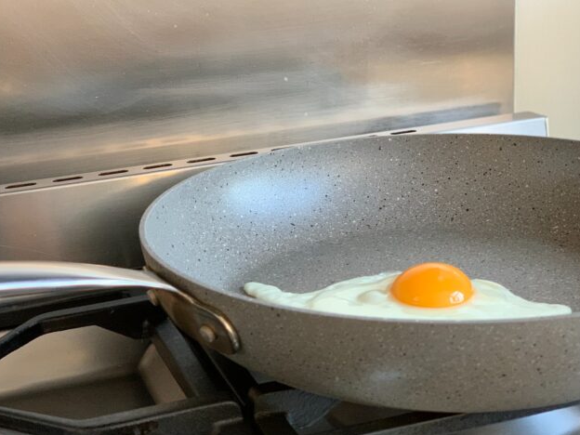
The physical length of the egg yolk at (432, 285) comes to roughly 3.7 centimeters.
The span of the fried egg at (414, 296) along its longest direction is 15.0 centimeters.
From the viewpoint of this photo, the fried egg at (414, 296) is 58.9 centimeters away.
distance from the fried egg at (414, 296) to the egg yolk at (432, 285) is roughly 1.0 centimeters
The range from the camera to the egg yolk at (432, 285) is 58.7 centimeters.
